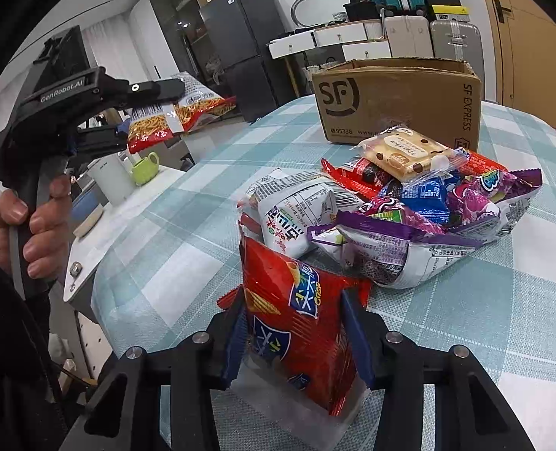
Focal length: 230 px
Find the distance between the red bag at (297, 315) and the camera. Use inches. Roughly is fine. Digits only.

4

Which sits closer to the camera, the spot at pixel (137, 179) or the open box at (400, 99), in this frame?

open box at (400, 99)

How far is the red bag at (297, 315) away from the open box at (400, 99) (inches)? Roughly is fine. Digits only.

9

